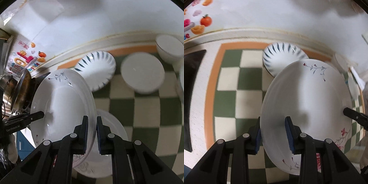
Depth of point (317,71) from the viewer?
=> 14.6 cm.
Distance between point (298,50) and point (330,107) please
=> 24.4 cm.
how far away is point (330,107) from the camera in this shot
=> 16.0 cm.
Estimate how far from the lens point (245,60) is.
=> 26.5 cm.
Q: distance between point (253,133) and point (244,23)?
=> 36.3 cm.
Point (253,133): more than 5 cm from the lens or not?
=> Yes.
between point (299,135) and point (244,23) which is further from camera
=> Point (244,23).
